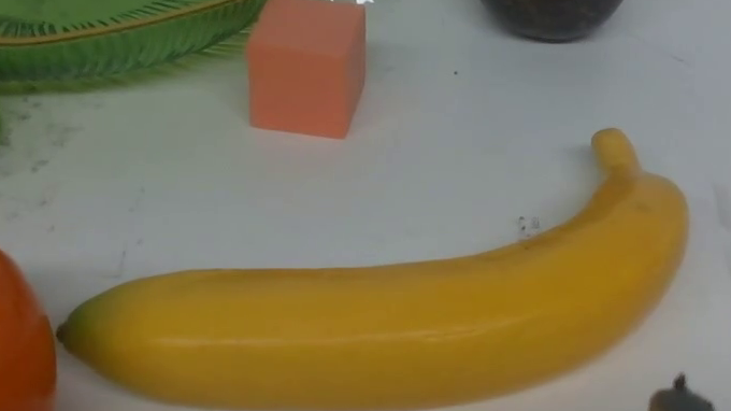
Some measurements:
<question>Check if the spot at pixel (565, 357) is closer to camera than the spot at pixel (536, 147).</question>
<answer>yep</answer>
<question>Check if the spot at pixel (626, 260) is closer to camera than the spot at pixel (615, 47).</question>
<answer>yep</answer>
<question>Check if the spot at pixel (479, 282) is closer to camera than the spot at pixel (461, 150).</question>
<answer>yep</answer>
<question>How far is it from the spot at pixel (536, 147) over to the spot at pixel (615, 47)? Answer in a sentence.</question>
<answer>Measured point to point, the spot at pixel (536, 147) and the spot at pixel (615, 47) are 7.8 centimeters apart.</answer>
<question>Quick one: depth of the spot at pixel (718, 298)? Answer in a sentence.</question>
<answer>The depth at the spot at pixel (718, 298) is 30.3 centimeters.</answer>
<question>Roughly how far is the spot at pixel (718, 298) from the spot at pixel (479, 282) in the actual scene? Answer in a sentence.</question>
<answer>The spot at pixel (718, 298) and the spot at pixel (479, 282) sit about 9.0 centimeters from each other.</answer>
